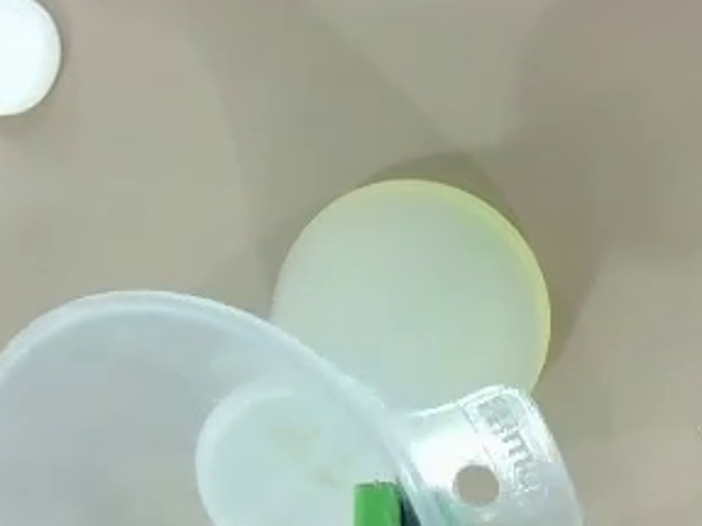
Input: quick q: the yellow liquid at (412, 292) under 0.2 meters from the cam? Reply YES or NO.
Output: NO
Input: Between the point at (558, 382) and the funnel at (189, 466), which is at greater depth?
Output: The point at (558, 382) is further.
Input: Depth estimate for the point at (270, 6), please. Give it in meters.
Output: I'd say 0.336 meters.
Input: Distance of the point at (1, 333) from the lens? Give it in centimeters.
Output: That's 39.9 centimeters.
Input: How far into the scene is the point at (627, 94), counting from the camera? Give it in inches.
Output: Depth: 12.1 inches.
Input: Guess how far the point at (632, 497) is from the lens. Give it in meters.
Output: Roughly 0.334 meters.
